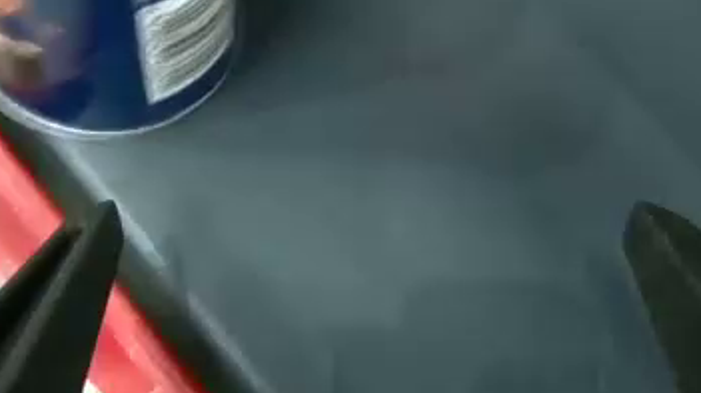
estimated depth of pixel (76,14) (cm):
11.7
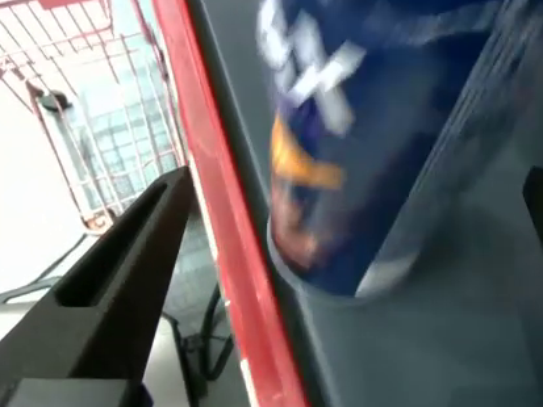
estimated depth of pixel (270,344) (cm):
18.1
